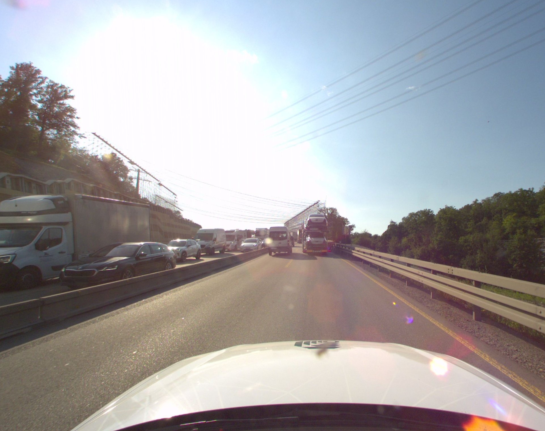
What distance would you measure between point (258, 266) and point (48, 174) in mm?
88577

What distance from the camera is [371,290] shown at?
7.50 metres

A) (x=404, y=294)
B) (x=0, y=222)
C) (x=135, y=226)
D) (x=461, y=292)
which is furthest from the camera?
(x=135, y=226)

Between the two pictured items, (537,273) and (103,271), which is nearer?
(103,271)

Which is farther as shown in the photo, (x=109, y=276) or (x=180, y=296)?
(x=109, y=276)

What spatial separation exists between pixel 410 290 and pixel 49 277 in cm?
1207

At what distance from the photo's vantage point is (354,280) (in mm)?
9349

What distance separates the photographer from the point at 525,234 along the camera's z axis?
5676 centimetres

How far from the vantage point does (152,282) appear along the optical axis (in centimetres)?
896

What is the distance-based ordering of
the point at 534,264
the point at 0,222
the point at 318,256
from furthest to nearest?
1. the point at 534,264
2. the point at 318,256
3. the point at 0,222

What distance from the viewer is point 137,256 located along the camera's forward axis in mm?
10518

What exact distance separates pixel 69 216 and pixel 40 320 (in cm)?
724

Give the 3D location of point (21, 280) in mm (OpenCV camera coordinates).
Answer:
(-7711, 2045, 9763)

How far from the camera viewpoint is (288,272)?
1225cm

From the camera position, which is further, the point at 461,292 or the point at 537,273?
the point at 537,273

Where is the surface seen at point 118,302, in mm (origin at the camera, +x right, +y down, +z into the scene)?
(-3708, 2120, 7253)

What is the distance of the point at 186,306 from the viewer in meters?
6.51

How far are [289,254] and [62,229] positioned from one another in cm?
1657

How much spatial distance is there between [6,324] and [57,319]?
0.73 metres

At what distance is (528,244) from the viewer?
177ft

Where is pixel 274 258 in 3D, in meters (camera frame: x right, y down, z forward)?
(0.26, 3.26, 20.84)

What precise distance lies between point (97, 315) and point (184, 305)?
5.33 ft

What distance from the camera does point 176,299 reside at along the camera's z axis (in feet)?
24.1
